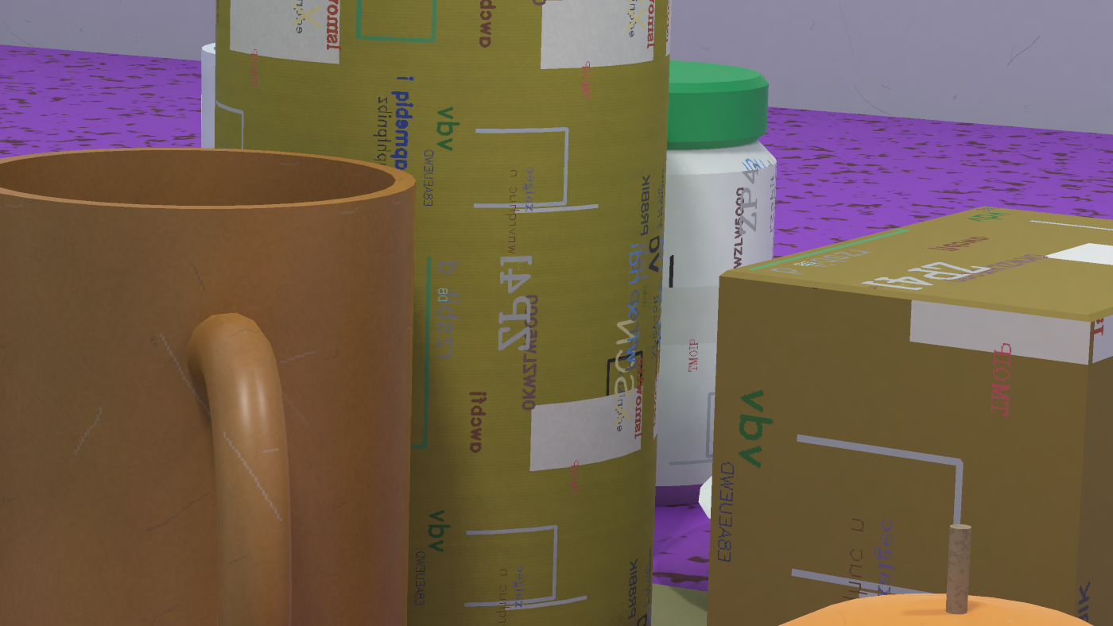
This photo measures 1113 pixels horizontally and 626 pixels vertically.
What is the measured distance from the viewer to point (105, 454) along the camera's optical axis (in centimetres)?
47.1

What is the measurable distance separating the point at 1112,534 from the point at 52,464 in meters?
0.15

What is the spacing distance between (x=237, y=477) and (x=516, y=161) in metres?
0.11

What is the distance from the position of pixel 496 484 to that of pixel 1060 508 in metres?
0.11

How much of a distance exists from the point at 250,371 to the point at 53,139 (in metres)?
0.96

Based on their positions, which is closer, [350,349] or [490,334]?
[350,349]

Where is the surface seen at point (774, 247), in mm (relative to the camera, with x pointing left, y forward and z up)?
(-75, 1153, 23)

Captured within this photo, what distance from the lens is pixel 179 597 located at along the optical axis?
47.4 cm

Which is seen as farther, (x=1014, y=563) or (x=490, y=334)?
(x=490, y=334)

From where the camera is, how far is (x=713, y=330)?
75.5 cm

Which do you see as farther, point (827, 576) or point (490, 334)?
point (490, 334)

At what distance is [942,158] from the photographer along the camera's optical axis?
1410 mm

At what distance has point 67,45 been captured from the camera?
69.43 inches

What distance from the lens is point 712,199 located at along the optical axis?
74.9cm

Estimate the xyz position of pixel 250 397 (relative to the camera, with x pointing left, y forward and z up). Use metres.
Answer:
(0.041, 0.443, -0.011)

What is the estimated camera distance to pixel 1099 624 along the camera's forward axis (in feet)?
1.54

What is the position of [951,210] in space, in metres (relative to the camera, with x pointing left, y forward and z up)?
(-0.148, 1.255, 0.038)

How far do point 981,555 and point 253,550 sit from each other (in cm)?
10.4

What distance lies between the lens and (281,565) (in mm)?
440

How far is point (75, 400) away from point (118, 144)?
0.92m

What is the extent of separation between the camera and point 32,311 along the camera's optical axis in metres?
0.47
